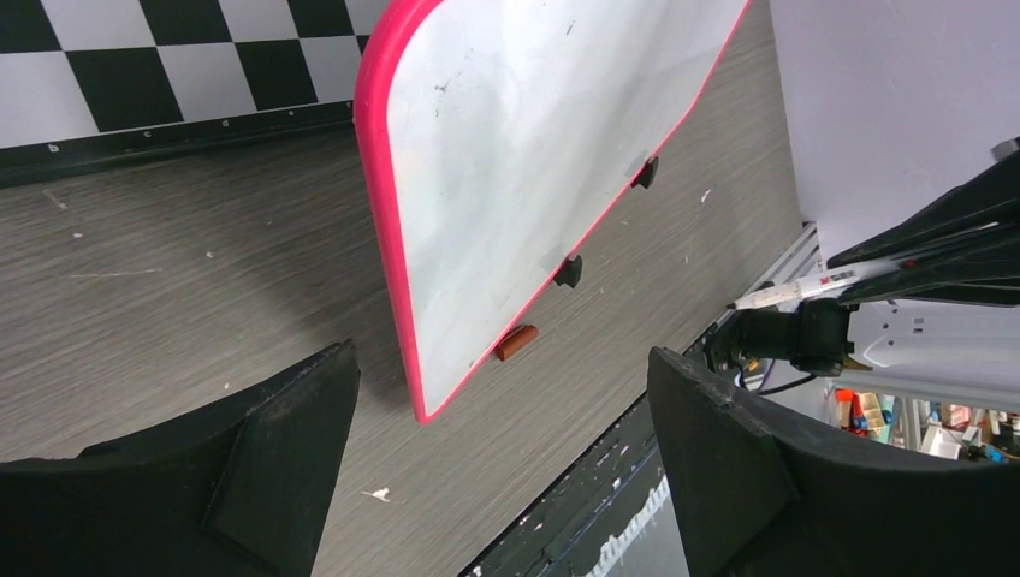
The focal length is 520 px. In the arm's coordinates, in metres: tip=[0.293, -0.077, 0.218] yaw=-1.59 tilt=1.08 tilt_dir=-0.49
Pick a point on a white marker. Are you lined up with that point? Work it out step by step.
White marker: pixel (812, 285)
Spot straight below the gripper: (280, 329)
Offset right in the picture ≈ 0.172 m
Offset up in the picture ≈ 0.022 m
Picture right, in the arm's axes = (cos(yaw), sin(yaw)) = (cos(-1.59), sin(-1.59)) = (-0.019, -1.000)
Picture up, in the arm's axes = (-sin(yaw), cos(yaw)) = (1.000, -0.019)
Move = offset right · picture right + offset up · picture up = 0.172 · (-0.019, -1.000) + 0.022 · (1.000, -0.019) = (0.019, -0.172) m
Target = tip + move = (0.293, -0.077) + (0.019, -0.172) = (0.312, -0.249) m
Length of the move = √(0.019² + (-0.172)²) = 0.173 m
Lined up (within 0.02 m)? 0.173 ≥ 0.02, so no
